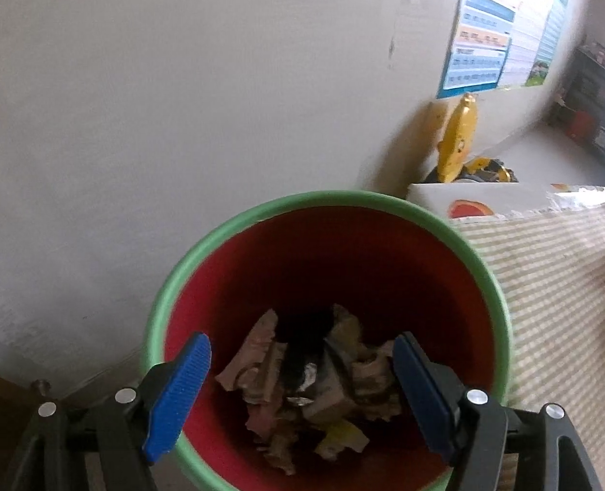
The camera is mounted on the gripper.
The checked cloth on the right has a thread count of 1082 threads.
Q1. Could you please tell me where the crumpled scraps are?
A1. Inside the round container

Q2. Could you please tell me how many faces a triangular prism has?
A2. Five faces

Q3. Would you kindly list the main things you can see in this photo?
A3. There is a round bin holding scraps, a gripper with blue pads, a checked cloth, a yellow object, a printed calendar and a plain wall.

Q4. So how far away from us is the spot at (174,288) in this picture? Round it.
A4. 18 cm

Q5. Relative to the camera, is the yellow toy at (459,138) nearer than the white wall at (132,104)?
A5. nope

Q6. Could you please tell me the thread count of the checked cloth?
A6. 1082 threads

Q7. Estimate how far from the lens the spot at (254,126) is. Round it.
A7. 36 cm

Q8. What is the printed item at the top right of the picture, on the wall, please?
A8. A calendar

